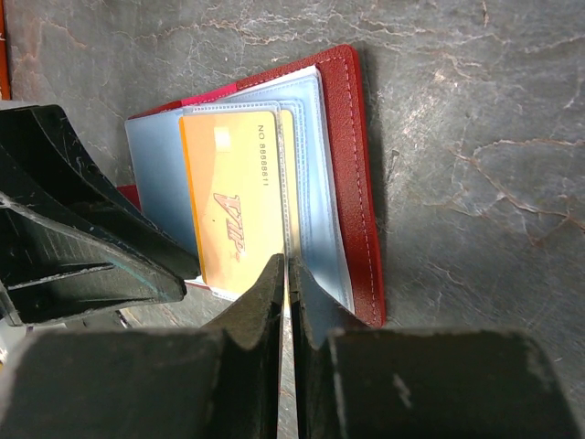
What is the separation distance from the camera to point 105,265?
17.2 centimetres

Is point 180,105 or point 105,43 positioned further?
point 105,43

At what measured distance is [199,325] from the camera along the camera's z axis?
0.742 feet

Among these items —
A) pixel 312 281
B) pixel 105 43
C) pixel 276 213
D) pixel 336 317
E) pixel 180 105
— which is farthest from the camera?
pixel 105 43

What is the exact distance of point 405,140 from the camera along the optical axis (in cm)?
11.9

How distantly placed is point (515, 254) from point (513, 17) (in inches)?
2.58

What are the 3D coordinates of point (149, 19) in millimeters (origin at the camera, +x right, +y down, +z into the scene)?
(-77, -109, 192)

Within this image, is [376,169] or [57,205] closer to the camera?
[376,169]

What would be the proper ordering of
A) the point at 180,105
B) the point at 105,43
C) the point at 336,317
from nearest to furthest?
the point at 336,317 < the point at 180,105 < the point at 105,43

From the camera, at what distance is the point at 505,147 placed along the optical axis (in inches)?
4.01

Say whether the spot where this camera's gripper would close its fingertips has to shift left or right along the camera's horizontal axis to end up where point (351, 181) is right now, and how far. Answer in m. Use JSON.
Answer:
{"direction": "right", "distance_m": 0.024}

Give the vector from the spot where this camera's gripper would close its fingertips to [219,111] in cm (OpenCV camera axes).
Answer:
(-2.8, -6.4, 0.2)

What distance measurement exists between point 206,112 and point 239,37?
0.117 feet

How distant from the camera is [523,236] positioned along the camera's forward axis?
0.10m

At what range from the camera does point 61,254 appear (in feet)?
0.57

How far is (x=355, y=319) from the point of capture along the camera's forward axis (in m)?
0.08

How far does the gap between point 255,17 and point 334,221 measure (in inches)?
3.58

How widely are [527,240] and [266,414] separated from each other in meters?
0.09

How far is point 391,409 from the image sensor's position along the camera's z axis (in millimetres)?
30

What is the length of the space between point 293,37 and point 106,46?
0.502 ft

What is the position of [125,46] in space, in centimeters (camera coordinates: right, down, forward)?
(-9.9, -10.4, 21.2)

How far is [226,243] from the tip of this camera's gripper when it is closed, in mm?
36

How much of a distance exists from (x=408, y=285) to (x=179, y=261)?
0.12 metres

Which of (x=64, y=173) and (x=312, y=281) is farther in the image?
(x=64, y=173)

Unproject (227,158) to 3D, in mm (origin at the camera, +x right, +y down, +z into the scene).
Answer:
(-28, -27, 156)

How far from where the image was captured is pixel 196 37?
0.17m

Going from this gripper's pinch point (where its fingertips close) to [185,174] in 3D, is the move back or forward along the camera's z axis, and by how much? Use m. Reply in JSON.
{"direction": "forward", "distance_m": 0.033}
